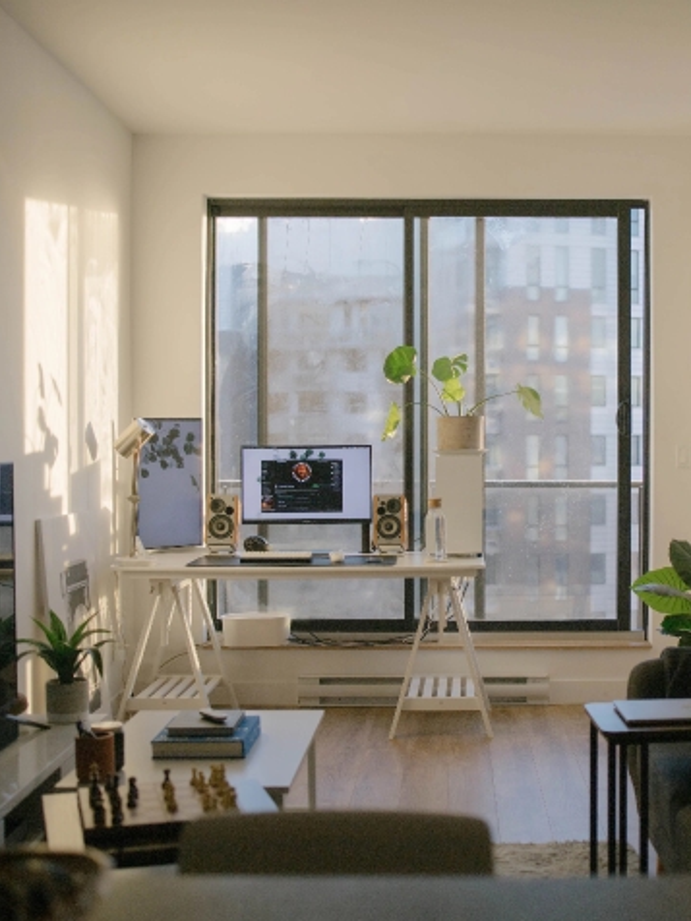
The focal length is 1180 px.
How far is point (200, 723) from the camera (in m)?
3.34
